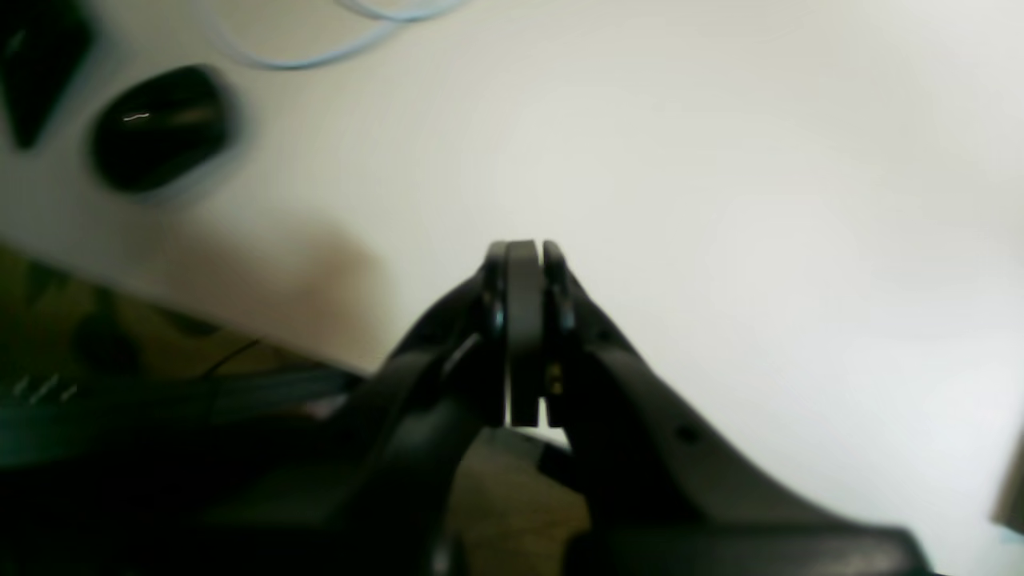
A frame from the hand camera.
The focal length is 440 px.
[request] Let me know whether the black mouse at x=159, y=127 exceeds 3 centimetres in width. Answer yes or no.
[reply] Yes
